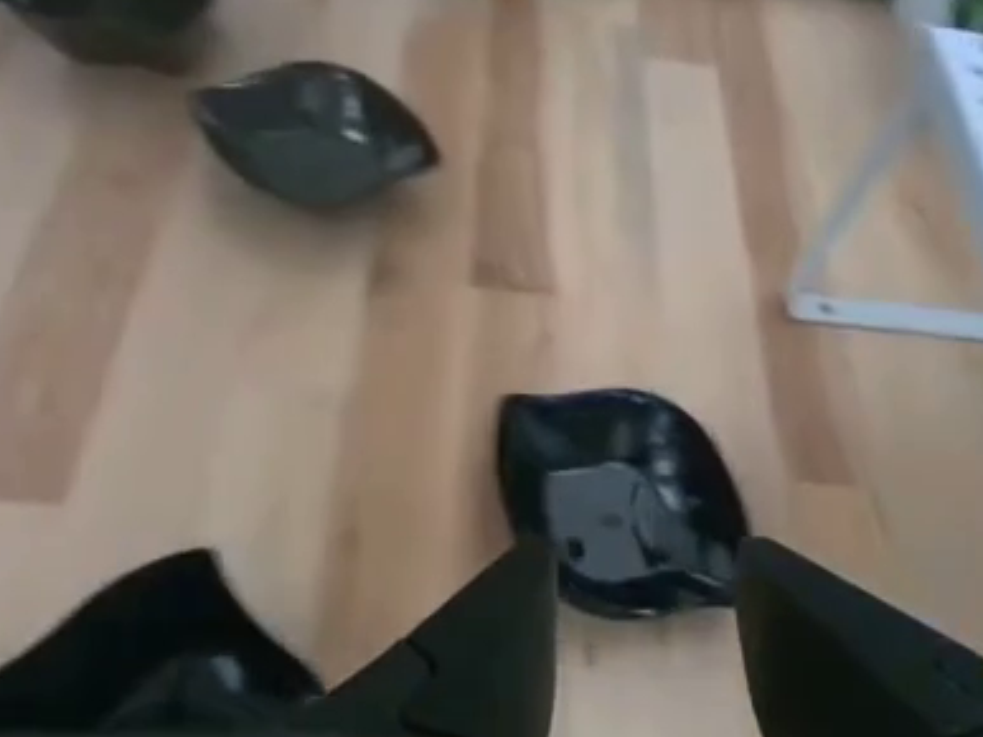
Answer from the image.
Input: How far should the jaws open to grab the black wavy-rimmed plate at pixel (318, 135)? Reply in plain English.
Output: Something like 8.2 cm.
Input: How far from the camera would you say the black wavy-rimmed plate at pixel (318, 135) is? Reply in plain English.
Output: It's about 36.5 cm away.
